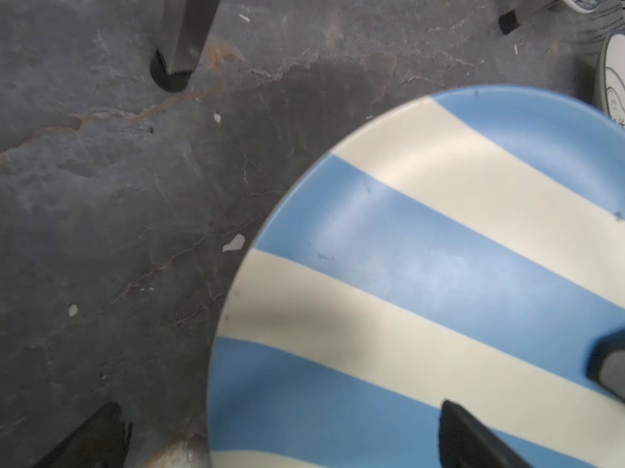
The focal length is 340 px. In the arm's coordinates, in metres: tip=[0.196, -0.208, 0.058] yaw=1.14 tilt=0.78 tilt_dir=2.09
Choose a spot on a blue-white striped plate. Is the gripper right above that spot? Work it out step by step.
Blue-white striped plate: at (482, 236)
Where the gripper would land: (256, 402)
Offset right in the image ≈ 0.076 m
Offset up in the image ≈ 0.050 m
Image right, in the arm's axes = (cos(yaw), sin(yaw)) = (cos(1.14), sin(1.14)) = (0.418, 0.909)
Image up, in the arm's axes = (-sin(yaw), cos(yaw)) = (-0.909, 0.418)
Move = offset right × image right + offset up × image up = 0.076 × (0.418, 0.909) + 0.050 × (-0.909, 0.418) = (-0.014, 0.090) m
Target = tip + move = (0.196, -0.208) + (-0.014, 0.090) = (0.182, -0.118) m
Distance to move = √((-0.014)² + 0.090²) = 0.091 m
Lined up (within 0.02 m)? 0.091 ≥ 0.02, so no
